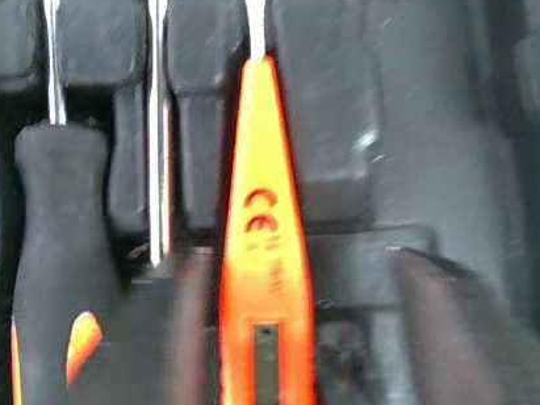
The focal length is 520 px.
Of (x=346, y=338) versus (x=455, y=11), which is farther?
(x=455, y=11)

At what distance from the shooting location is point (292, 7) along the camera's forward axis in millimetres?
108

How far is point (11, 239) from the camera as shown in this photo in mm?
104

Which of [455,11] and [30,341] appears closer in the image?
[30,341]

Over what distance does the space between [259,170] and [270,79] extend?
1.9cm

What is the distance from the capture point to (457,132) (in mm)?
123

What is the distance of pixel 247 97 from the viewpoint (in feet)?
0.35

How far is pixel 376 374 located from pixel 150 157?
0.206ft

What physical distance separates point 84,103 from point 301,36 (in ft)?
0.15

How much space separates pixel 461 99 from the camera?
123mm

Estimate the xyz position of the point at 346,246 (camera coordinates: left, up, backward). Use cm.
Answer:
(-1.7, -1.0, -11.4)

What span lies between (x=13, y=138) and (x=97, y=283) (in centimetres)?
3.6

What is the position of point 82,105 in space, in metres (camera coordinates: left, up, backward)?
(0.040, 0.020, -0.110)

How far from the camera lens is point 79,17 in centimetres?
10.9

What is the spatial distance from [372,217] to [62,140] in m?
0.07

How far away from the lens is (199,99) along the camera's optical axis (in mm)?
108

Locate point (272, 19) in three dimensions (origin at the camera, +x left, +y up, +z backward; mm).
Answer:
(-1, 37, -109)

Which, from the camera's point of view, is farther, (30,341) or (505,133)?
(505,133)

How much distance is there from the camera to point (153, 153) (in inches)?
4.18

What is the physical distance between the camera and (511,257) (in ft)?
0.39

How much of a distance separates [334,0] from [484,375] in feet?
0.26
